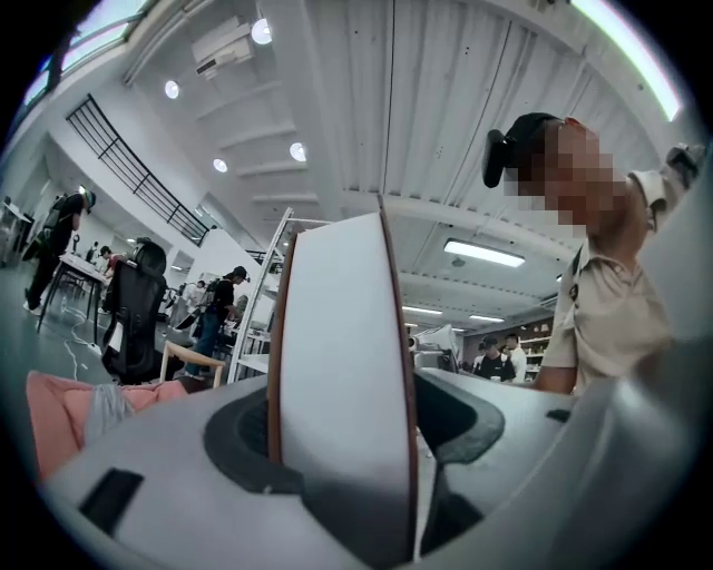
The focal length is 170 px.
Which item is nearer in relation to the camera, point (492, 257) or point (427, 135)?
point (427, 135)

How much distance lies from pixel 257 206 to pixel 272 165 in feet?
8.26

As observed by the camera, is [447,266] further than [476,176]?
Yes

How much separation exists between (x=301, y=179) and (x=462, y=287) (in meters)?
5.68

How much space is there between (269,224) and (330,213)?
6.94 m

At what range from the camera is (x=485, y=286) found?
3351 millimetres

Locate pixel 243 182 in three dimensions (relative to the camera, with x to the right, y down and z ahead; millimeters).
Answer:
(-4297, -3851, 4990)

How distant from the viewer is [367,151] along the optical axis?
54.47 inches

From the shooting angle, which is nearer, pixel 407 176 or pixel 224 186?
pixel 407 176

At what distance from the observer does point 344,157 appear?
1.47 m

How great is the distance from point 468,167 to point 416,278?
2566 mm

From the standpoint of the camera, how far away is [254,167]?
440.9 cm

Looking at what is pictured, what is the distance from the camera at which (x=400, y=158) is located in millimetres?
1382

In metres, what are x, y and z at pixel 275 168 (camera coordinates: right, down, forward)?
(-2.638, -3.724, 4.435)

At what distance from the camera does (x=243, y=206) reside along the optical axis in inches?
244.92

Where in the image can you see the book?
[341,366]

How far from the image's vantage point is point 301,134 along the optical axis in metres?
1.07

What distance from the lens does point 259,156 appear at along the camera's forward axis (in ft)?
13.15
